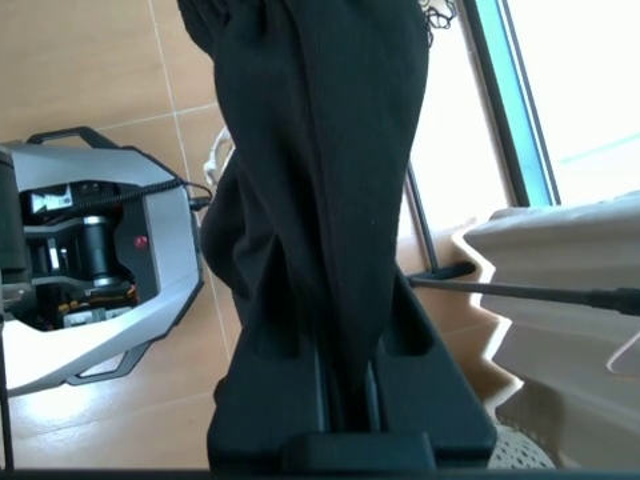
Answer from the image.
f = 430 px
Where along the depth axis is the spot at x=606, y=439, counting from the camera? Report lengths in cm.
It's about 92.7 cm away.
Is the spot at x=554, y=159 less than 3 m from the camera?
yes
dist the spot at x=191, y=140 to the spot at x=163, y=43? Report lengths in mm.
I get 300 mm.
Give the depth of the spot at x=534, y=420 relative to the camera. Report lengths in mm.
Somewhere near 1161 mm.
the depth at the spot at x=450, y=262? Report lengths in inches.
About 52.5 in.
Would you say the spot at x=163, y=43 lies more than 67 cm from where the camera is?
yes
